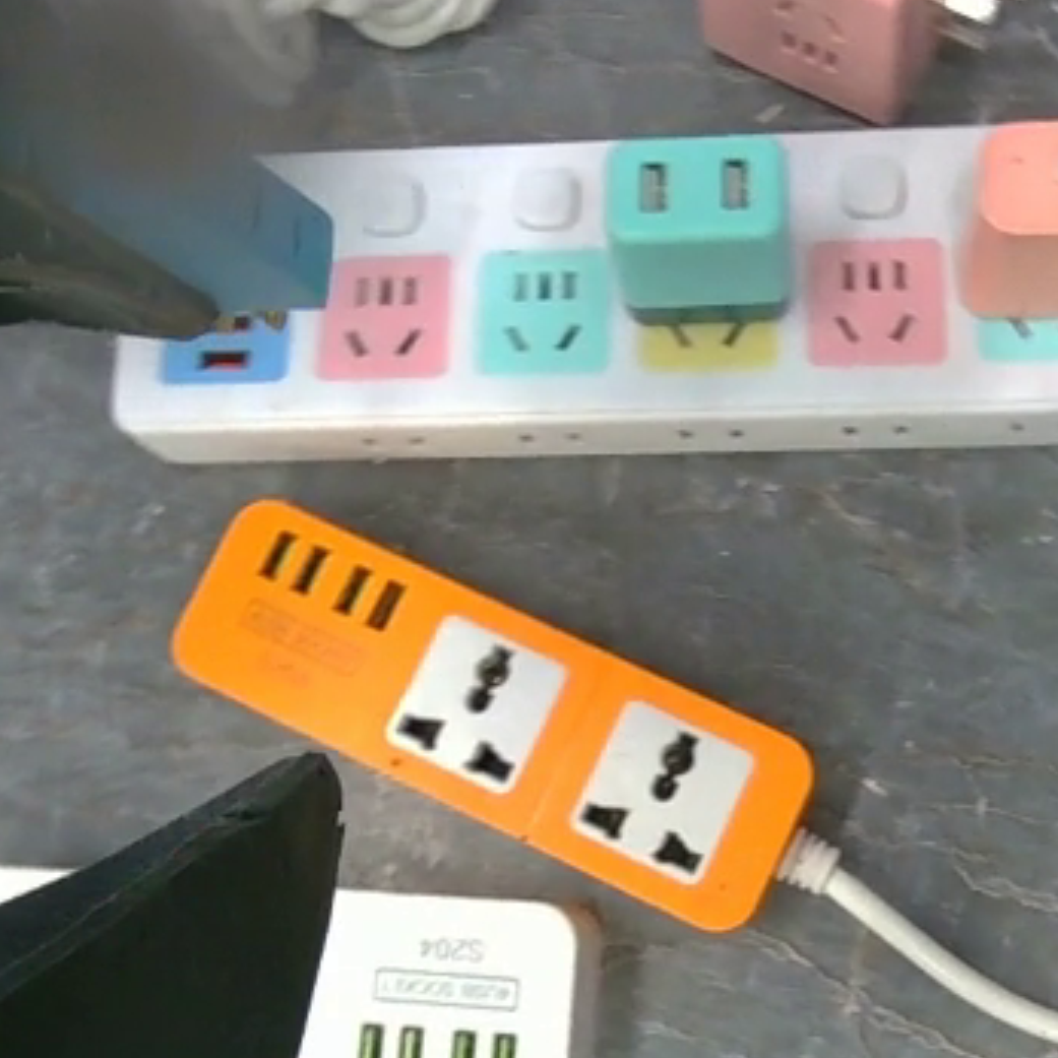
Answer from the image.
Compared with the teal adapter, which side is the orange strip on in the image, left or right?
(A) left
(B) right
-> (A)
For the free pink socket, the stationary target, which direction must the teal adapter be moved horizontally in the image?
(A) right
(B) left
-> (B)
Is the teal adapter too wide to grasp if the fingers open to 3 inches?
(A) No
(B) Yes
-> (A)
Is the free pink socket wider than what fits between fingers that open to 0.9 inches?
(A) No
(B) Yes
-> (B)
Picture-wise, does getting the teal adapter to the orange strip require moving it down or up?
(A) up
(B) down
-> (B)
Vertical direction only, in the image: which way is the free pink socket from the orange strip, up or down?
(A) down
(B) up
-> (B)
